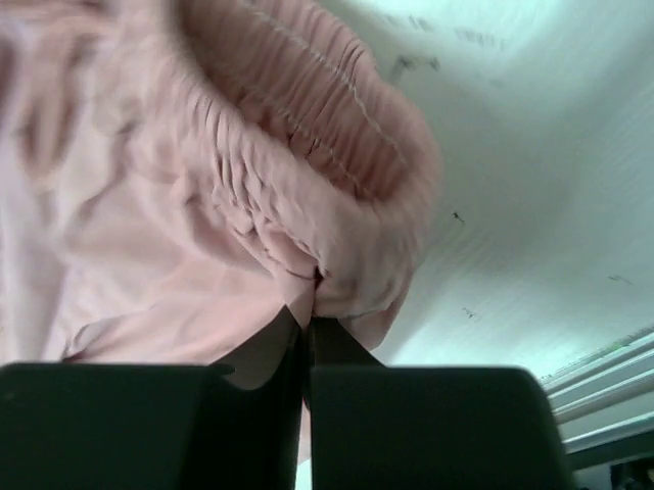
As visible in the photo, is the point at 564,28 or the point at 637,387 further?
the point at 637,387

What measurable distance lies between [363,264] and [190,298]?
90 mm

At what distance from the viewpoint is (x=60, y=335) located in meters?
0.21

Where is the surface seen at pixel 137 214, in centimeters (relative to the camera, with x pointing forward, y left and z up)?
(16.3, 7.8, 1.5)

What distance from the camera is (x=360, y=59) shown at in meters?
0.12

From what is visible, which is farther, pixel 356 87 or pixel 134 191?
pixel 134 191

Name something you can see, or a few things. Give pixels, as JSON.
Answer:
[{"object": "gathered band", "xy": [338, 194]}]

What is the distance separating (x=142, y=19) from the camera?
0.401 ft

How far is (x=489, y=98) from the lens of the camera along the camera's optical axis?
0.12 m

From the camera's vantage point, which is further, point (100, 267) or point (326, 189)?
point (100, 267)

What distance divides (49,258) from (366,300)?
151 mm

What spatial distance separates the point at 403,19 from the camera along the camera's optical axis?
0.12 meters

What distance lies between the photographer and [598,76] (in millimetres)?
108

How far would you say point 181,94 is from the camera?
0.426 ft

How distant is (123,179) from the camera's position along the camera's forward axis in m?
0.16

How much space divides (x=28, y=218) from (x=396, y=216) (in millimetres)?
160

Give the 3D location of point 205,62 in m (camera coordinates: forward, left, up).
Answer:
(0.127, 0.039, 0.061)
